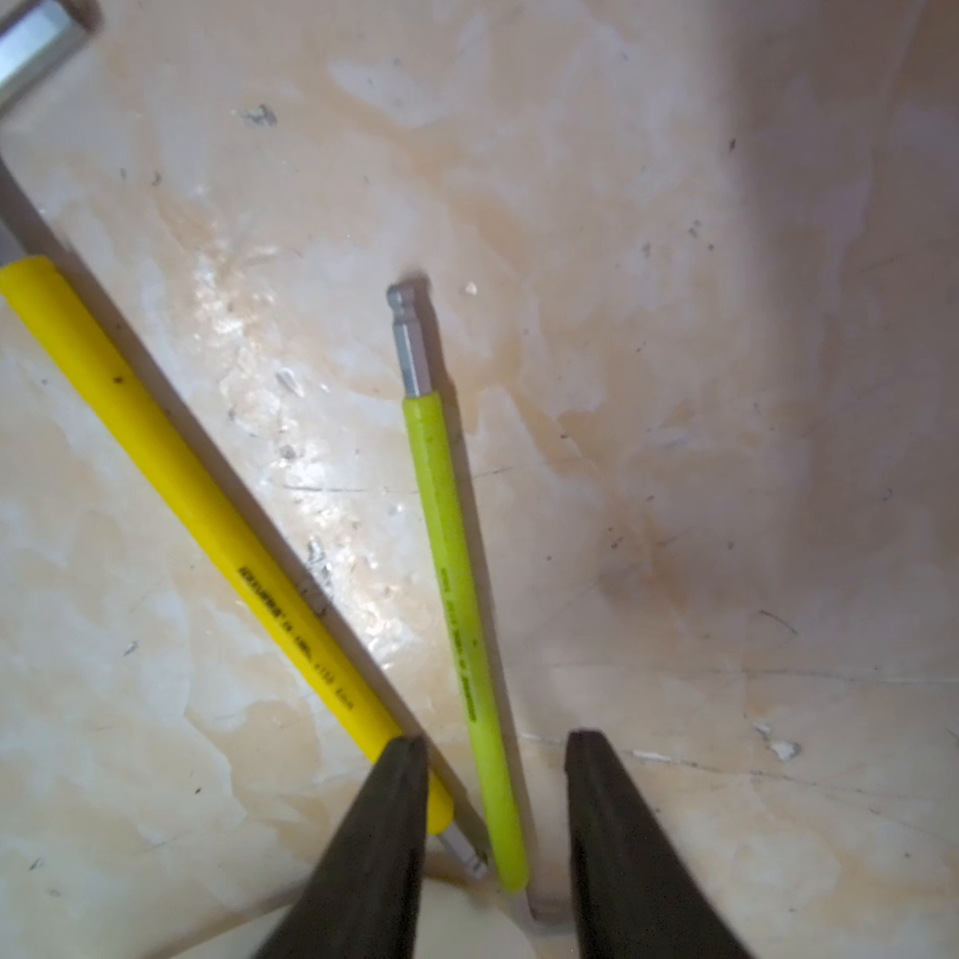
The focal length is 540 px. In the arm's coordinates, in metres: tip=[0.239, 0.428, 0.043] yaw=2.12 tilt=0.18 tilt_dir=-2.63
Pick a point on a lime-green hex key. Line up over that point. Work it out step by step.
Lime-green hex key: at (423, 401)
Going straight down, the gripper lands at: (489, 683)
Offset right in the picture ≈ -0.013 m
Offset up in the picture ≈ 0.059 m
Picture right, in the arm's axes = (cos(yaw), sin(yaw)) = (cos(2.12), sin(2.12)) = (-0.522, 0.853)
Picture up, in the arm's axes = (-sin(yaw), cos(yaw)) = (-0.853, -0.522)
Move = offset right * picture right + offset up * picture up = -0.013 * (-0.522, 0.853) + 0.059 * (-0.853, -0.522) = (-0.044, -0.042) m
New position = tip + move = (0.239, 0.428) + (-0.044, -0.042) = (0.195, 0.386) m
Distance to move = sqrt((-0.044)^2 + (-0.042)^2) = 0.061 m
Lined up before the move (within 0.02 m)? 0.061 >= 0.02, so no
